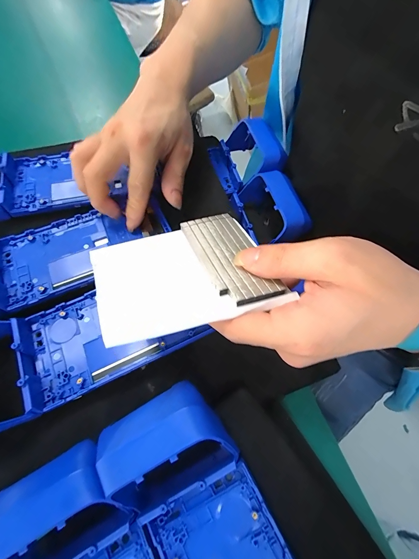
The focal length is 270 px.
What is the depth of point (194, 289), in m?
0.186
